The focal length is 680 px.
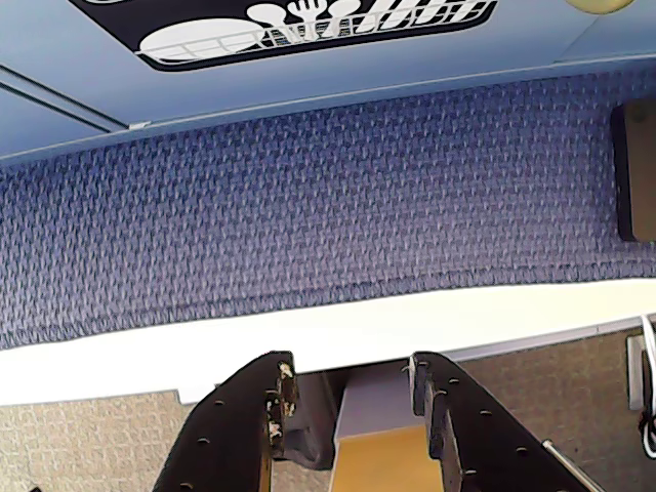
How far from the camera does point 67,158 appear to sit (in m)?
0.361

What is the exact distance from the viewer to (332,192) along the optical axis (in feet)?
1.186

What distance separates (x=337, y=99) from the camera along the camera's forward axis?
13.84 inches

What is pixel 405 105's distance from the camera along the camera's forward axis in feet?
1.176
